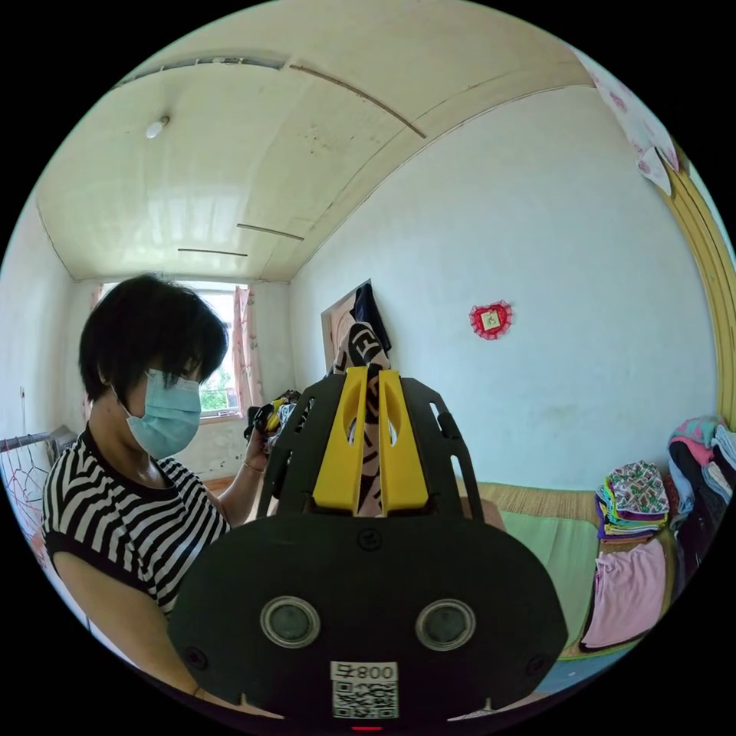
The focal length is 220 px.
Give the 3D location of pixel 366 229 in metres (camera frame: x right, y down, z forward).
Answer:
(-0.069, -1.778, 2.272)

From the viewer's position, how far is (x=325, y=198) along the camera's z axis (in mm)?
2117

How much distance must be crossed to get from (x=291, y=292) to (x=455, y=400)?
3.96m

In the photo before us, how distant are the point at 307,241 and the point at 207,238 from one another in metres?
1.59

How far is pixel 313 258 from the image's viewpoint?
11.008 feet

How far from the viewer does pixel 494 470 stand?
1422 mm

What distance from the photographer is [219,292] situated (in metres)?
3.61

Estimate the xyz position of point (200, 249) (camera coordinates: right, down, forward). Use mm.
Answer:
(-2740, -2031, 2449)

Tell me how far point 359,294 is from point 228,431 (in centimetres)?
330.2

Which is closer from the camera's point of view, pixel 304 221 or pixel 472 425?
pixel 472 425

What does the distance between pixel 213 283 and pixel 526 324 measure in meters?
4.95

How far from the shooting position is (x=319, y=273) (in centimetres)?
323.2

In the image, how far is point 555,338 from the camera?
1.06 m

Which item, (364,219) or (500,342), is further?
(364,219)

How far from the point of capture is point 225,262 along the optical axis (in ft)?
9.89

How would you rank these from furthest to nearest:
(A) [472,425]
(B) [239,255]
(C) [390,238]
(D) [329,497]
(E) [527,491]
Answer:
(B) [239,255] > (C) [390,238] > (A) [472,425] > (E) [527,491] > (D) [329,497]

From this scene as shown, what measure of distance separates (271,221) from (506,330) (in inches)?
122.30

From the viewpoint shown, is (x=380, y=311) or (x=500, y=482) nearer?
(x=500, y=482)

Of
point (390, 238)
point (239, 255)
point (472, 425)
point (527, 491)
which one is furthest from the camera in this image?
point (239, 255)

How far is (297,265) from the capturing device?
143.81 inches

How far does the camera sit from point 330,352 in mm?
3264

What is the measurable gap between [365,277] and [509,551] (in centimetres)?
262.4

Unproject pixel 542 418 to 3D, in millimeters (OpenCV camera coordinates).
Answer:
(1131, 273, 1157)
